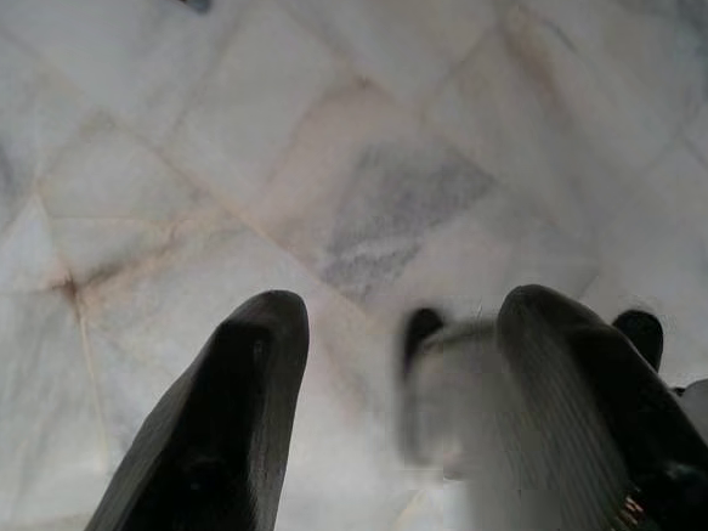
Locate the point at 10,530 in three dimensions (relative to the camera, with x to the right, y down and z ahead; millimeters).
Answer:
(-482, 372, 698)

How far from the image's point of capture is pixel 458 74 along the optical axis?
665 millimetres

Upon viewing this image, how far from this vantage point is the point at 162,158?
68.9 cm

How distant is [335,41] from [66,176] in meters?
0.42

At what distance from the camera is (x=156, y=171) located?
69.0 centimetres

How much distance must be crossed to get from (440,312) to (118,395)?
459 millimetres

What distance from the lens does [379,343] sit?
66.4cm

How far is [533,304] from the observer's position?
0.09 metres

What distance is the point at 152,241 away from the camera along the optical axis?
0.69 meters

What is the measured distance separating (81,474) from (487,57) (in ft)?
2.63

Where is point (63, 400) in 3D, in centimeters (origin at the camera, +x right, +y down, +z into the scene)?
(-40.5, 18.9, 69.4)

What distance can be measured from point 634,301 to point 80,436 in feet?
2.57

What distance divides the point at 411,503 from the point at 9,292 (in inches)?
24.81

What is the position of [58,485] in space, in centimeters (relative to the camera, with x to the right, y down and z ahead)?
(-41.3, 30.8, 69.3)

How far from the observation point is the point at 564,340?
2.88 inches

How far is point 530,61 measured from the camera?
661mm

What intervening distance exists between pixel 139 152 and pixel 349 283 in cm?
34.3

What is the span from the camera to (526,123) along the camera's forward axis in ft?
2.16
